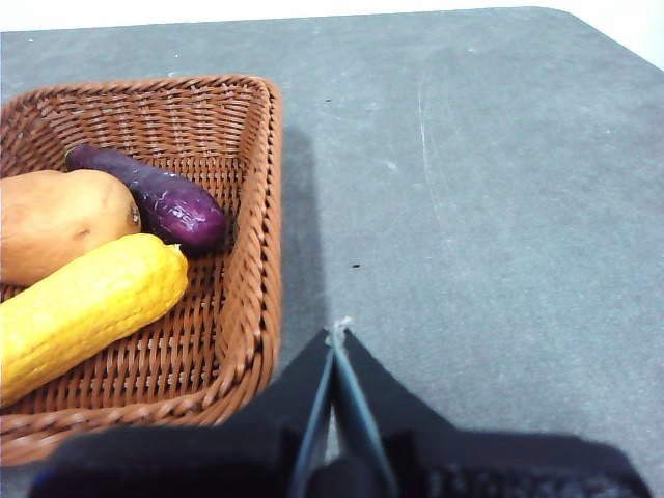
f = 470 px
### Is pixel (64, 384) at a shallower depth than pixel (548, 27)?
Yes

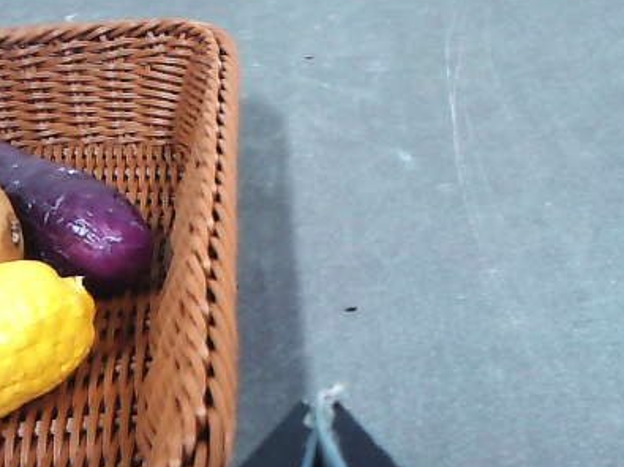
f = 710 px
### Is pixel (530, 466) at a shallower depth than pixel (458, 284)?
Yes

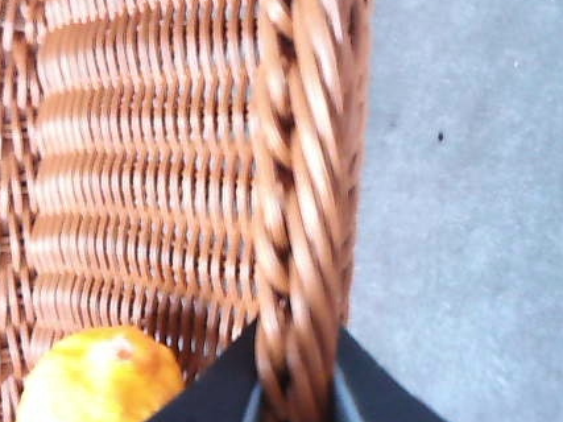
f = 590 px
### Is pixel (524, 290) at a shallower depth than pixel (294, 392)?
No

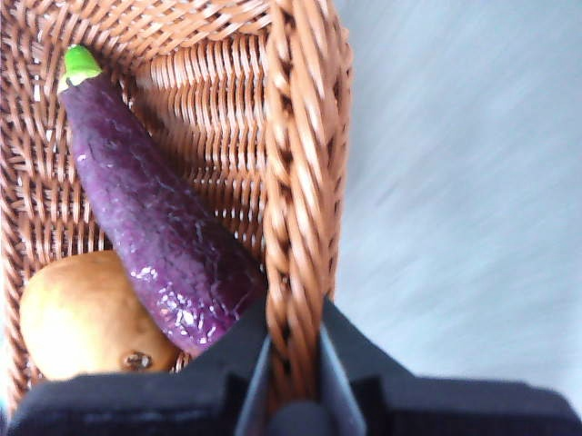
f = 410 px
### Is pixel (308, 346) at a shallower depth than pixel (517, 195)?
Yes

